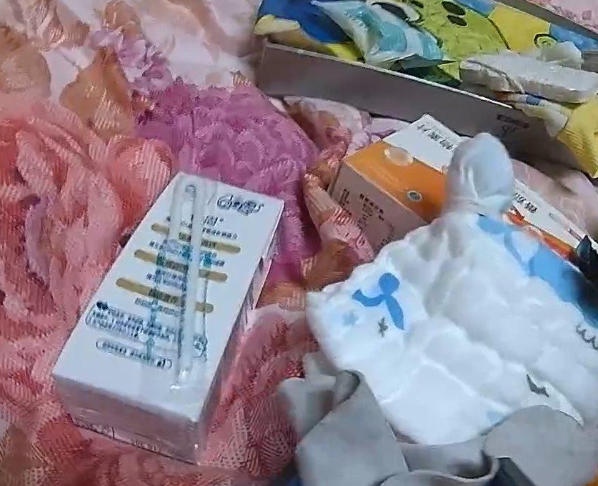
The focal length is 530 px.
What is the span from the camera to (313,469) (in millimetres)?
125

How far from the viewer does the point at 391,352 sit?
6.52 inches

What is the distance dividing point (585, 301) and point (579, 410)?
45 mm

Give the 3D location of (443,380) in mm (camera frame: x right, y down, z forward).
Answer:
(46, 43, 162)

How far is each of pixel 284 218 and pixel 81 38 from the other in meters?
0.16

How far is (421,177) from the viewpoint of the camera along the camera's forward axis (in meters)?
0.25

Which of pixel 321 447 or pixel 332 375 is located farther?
pixel 332 375

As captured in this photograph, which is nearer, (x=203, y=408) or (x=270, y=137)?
(x=203, y=408)

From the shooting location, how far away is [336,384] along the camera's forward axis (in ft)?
0.51

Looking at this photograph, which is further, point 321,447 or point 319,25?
point 319,25

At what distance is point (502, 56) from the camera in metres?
0.34

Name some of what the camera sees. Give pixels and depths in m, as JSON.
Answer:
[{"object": "long grey box", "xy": [397, 86], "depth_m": 0.322}, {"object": "white quilted cloth", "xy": [469, 336], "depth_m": 0.171}, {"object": "bunched grey cloth", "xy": [440, 479], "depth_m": 0.122}, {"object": "flowered bedspread", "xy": [4, 208], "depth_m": 0.168}]

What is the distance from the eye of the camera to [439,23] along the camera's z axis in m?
0.46

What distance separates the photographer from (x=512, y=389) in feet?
0.53

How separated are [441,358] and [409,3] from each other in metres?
0.41

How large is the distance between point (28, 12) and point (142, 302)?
0.643ft

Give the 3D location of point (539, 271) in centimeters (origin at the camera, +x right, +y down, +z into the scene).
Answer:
(8.9, 0.9, 18.7)

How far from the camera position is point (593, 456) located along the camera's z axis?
0.476 ft
